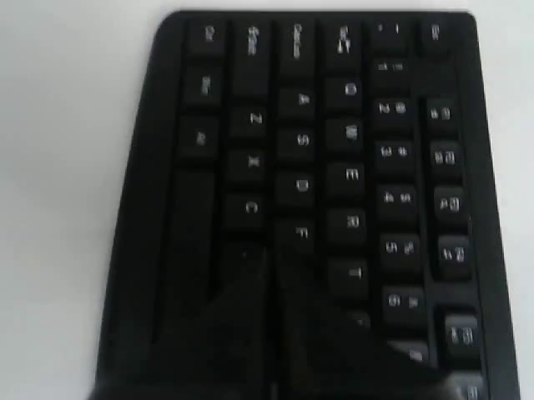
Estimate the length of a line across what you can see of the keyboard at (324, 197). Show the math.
Physical size ≈ 14.3 cm
Opposite edges: (123, 186), (496, 208)
Apparent size = √((496 - 123)² + (208 - 186)²) = 374 px
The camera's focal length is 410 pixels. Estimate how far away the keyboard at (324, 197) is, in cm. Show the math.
Distance = focal length · physical size / apparent size = 410 · 14.3 / 374 = 15.7 cm
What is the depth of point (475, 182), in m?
0.157
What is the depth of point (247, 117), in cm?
16.4
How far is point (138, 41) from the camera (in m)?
0.194
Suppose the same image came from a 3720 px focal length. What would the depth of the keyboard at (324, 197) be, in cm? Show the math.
Distance = focal length · physical size / apparent size = 3720 · 14.3 / 374 = 142.2 cm
